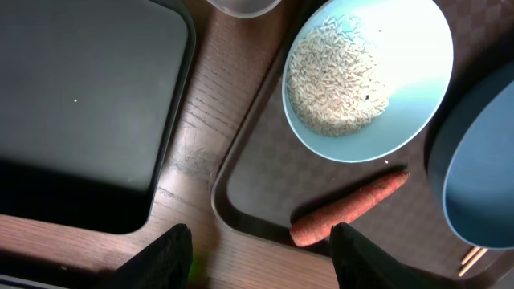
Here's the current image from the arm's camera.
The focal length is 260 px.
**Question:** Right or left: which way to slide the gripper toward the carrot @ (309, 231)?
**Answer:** right

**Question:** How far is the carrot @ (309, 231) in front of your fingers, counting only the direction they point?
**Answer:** 0.120 metres

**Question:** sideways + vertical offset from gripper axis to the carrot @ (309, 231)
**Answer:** 0.050 metres right and 0.115 metres down

